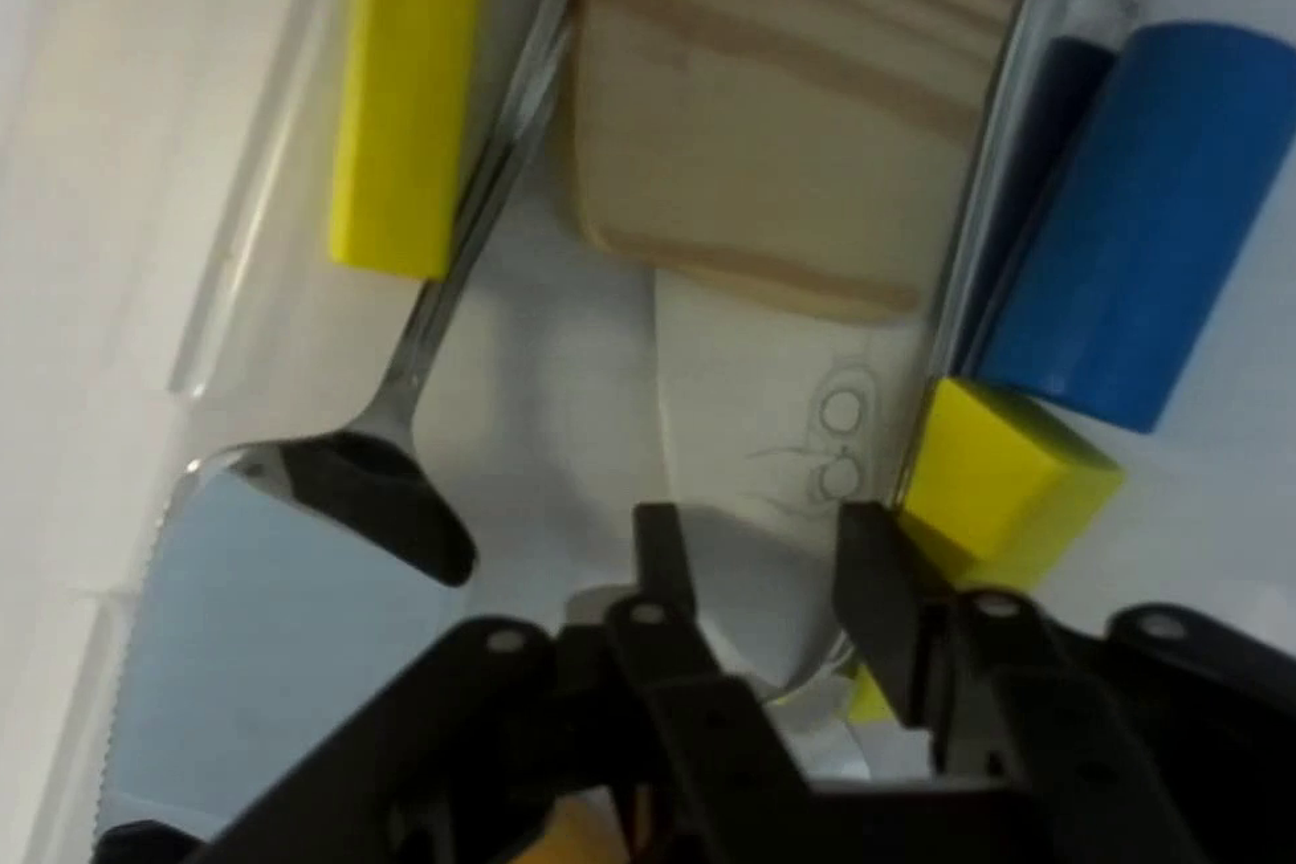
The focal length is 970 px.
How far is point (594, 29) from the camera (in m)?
0.148
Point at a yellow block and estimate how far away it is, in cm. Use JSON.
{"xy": [1014, 480], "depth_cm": 15.3}
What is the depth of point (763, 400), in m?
0.174
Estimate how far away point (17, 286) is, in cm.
15.4
